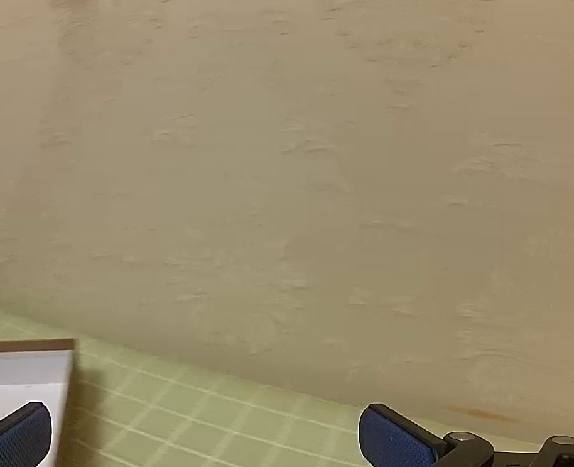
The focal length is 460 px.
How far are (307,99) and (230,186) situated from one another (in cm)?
10.0

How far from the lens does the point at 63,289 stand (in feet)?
1.593

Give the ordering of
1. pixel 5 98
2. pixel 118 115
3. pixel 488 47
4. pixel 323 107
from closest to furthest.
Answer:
pixel 488 47 → pixel 323 107 → pixel 118 115 → pixel 5 98

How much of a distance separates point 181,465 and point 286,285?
0.174 m

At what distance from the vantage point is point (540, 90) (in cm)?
30.3

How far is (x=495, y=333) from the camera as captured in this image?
354 mm

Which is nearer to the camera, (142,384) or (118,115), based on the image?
(142,384)

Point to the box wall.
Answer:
(59, 412)

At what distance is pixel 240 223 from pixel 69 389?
197 mm

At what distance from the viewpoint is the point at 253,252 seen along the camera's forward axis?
40.6cm

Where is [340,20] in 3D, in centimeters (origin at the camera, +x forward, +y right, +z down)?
(33.8, 4.6, -16.5)

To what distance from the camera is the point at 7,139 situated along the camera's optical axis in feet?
1.524

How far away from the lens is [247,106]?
37.8cm

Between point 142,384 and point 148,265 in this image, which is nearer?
point 142,384

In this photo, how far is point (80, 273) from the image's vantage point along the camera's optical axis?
472 mm

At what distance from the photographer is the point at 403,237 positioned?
36.4 centimetres

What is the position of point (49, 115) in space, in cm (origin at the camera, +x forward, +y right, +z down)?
(43.9, -24.2, -13.1)

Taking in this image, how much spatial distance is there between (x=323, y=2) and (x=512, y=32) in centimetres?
14.5
